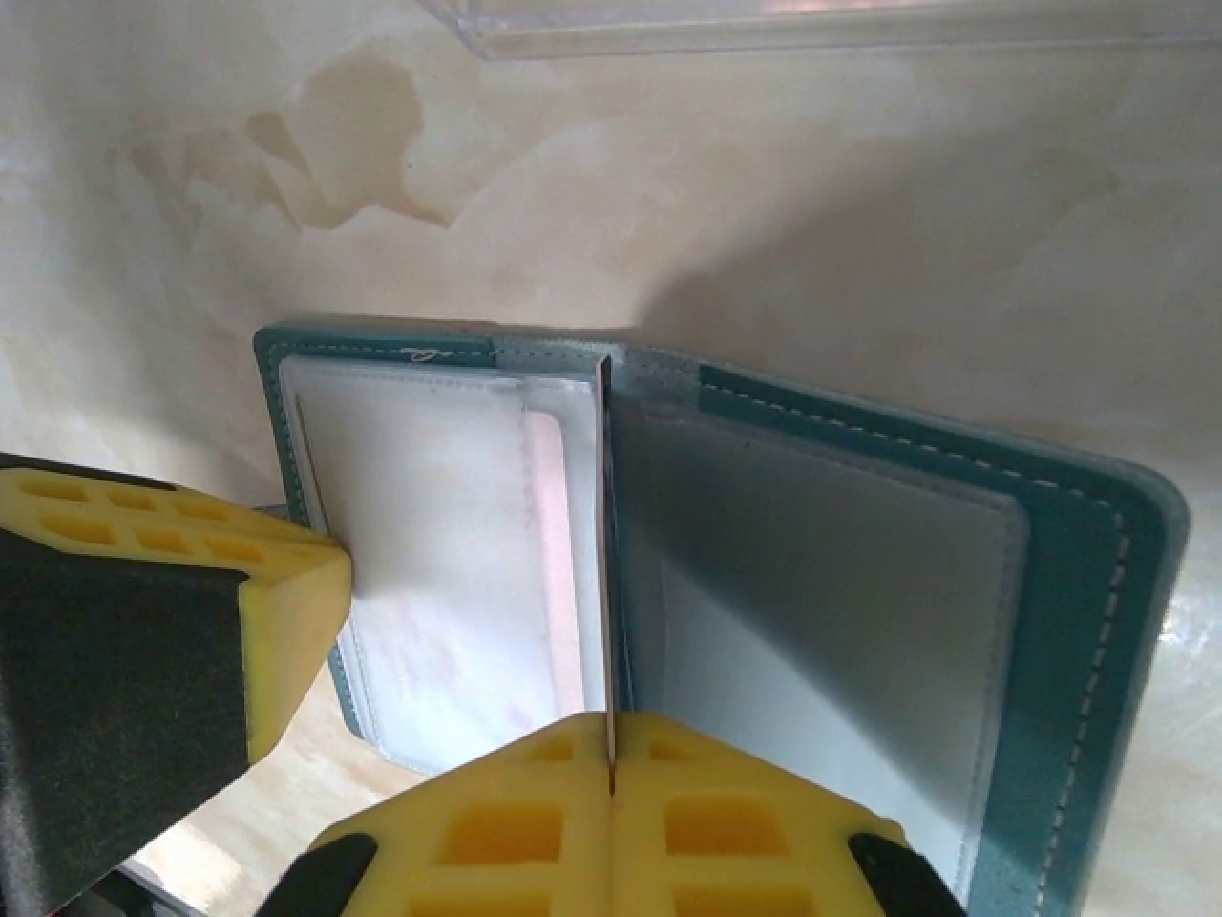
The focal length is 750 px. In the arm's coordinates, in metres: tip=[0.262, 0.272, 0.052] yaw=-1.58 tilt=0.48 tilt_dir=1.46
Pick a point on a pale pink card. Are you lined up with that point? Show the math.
Pale pink card: at (552, 554)
Spot straight below the gripper: (716, 605)
Error right in the picture ≈ -0.028 m
Error up in the picture ≈ 0.004 m
Picture right, in the arm's axes = (cos(yaw), sin(yaw)) = (cos(-1.58), sin(-1.58)) = (-0.009, -1.000)
Picture up, in the arm's axes = (-sin(yaw), cos(yaw)) = (1.000, -0.009)
Move = error right * picture right + error up * picture up = -0.028 * (-0.009, -1.000) + 0.004 * (1.000, -0.009) = (0.004, 0.028) m
Target = tip + move = (0.262, 0.272) + (0.004, 0.028) = (0.266, 0.300) m
Distance to move = sqrt(0.004^2 + 0.028^2) = 0.028 m
Lined up (within 0.02 m)? 0.028 >= 0.02, so no
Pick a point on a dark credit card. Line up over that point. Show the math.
Dark credit card: at (604, 554)
Spot straight below the gripper: (716, 605)
Error right in the picture ≈ -0.017 m
Error up in the picture ≈ 0.007 m
Picture right, in the arm's axes = (cos(yaw), sin(yaw)) = (cos(-1.58), sin(-1.58)) = (-0.009, -1.000)
Picture up, in the arm's axes = (-sin(yaw), cos(yaw)) = (1.000, -0.009)
Move = error right * picture right + error up * picture up = -0.017 * (-0.009, -1.000) + 0.007 * (1.000, -0.009) = (0.007, 0.017) m
Target = tip + move = (0.262, 0.272) + (0.007, 0.017) = (0.269, 0.289) m
Distance to move = sqrt(0.007^2 + 0.017^2) = 0.018 m
Already lined up (within 0.02 m)? 0.018 < 0.02, so yes
